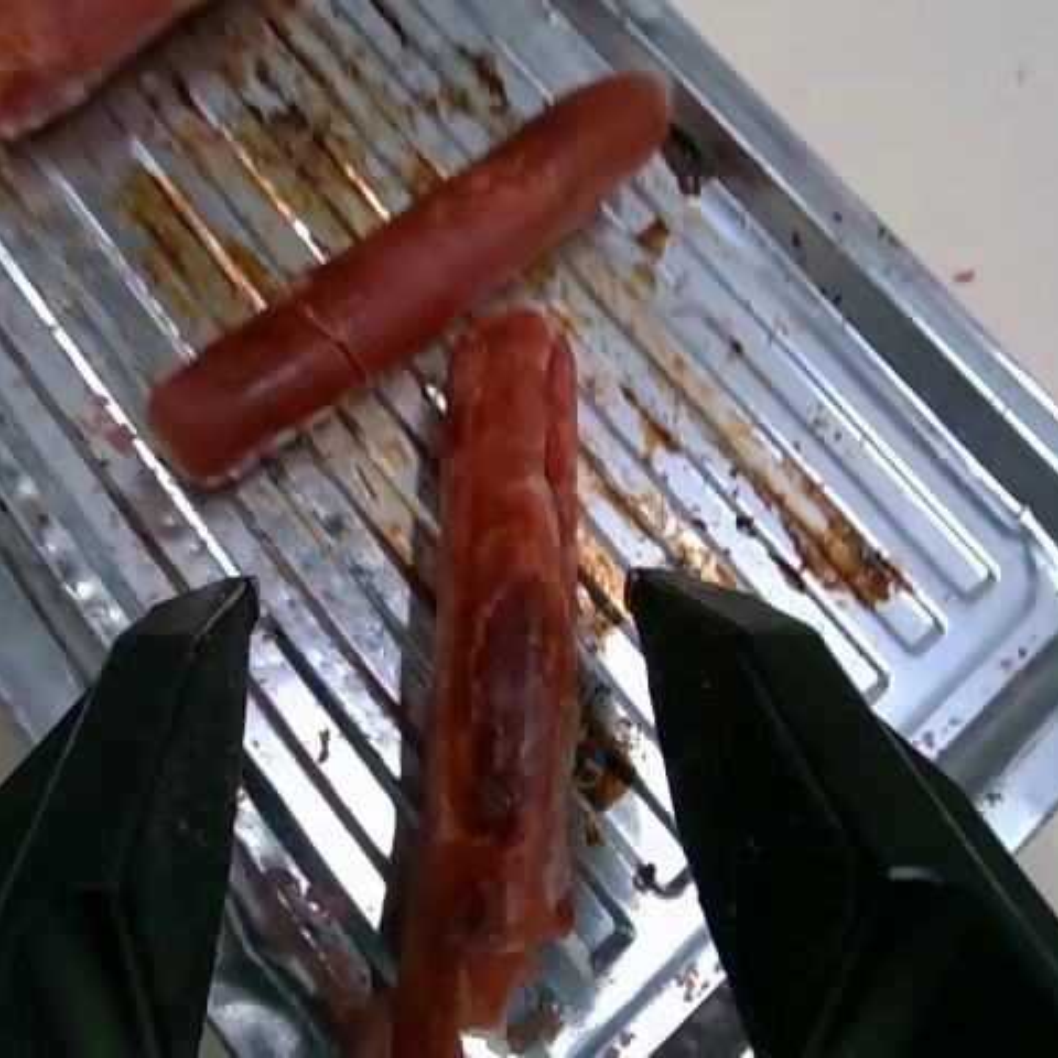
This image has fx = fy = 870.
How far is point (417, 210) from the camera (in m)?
0.13
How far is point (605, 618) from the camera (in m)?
0.12
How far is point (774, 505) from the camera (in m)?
0.13
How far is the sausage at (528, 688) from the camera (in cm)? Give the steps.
Actual size ≈ 1.7 cm
Edges: (434, 681), (581, 693)
Size in the image = √((581 − 434)² + (693 − 681)²) = 147 px
Depth = focal length × actual size / size in the image = 870 × 1.7 / 147 = 10.1 cm
